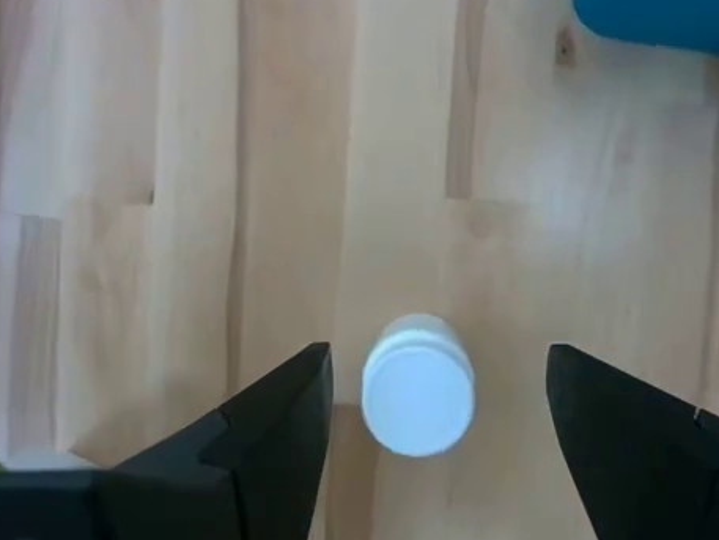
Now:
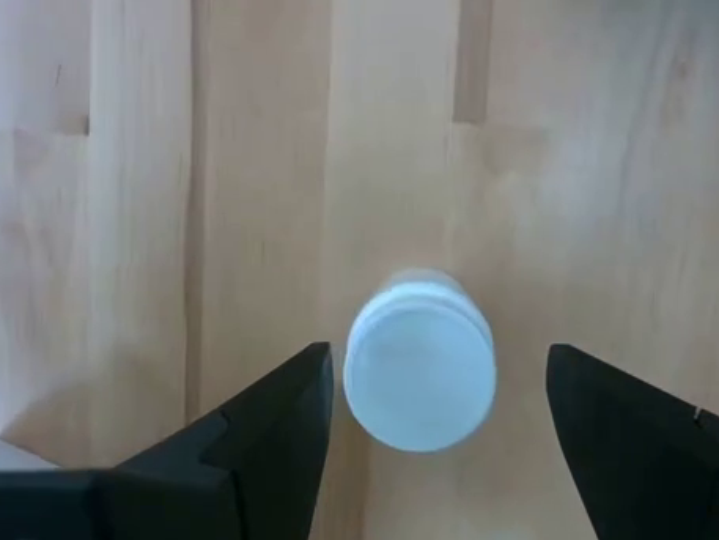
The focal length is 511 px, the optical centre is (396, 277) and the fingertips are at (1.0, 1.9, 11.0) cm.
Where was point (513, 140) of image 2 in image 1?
[493, 212]
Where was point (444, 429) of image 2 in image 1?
[435, 437]
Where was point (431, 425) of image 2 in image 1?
[426, 434]
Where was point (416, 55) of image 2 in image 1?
[416, 146]
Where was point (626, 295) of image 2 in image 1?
[583, 334]
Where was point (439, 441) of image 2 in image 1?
[432, 446]
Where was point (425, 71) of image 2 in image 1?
[423, 158]
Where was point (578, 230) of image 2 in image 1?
[545, 281]
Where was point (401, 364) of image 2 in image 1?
[404, 391]
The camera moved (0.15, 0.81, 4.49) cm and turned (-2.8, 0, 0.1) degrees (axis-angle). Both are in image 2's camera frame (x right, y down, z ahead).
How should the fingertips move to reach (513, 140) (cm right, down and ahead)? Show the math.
In image 1: (493, 212)
Lens distortion: small
With the camera's turn undone = (493, 212) rotated by (2.8, 0, -0.1) degrees = (494, 186)
Shift in y = 186 − 140 = 46 px
Pixels from centre = 186 − 277 = -91 px
Depth = (focal length × move down − pixels from centre × move ahead) / shift = (511 × 0.81 − (-91) × 4.49) / 46 = (413.91 − (-408.59)) / 46 = 822.5 / 46 = 17.9 cm
Right of the camera = (x − centre x) × depth / focal length = (513 − 396) × 17.9 / 511 = 4.1 cm
Down from the camera = (y − centre y) × depth / focal length = (140 − 277) × 17.9 / 511 = -4.8 cm
Offset = (right, down, depth) − fingertips = (4.1, -4.8, 17.9) − (1.0, 1.9, 11.0) = (3.1, -6.7, 6.9) cm
Between the fingers? no
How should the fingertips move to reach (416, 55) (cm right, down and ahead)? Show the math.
In image 1: (416, 146)
Lens distortion: small
With the camera's turn undone = (416, 146) rotated by (2.8, 0, -0.1) degrees = (416, 119)
Shift in y = 119 − 55 = 64 px
Pixels from centre = 119 − 277 = -158 px
Depth = (focal length × move down − pixels from centre × move ahead) / shift = (511 × 0.81 − (-158) × 4.49) / 64 = (413.91 − (-709.42)) / 64 = 1123.33 / 64 = 17.6 cm
Right of the camera = (x − centre x) × depth / focal length = (416 − 396) × 17.6 / 511 = 0.7 cm
Down from the camera = (y − centre y) × depth / focal length = (55 − 277) × 17.6 / 511 = -7.6 cm
Offset = (right, down, depth) − fingertips = (0.7, -7.6, 17.6) − (1.0, 1.9, 11.0) = (-0.3, -9.5, 6.6) cm
Between the fingers? no
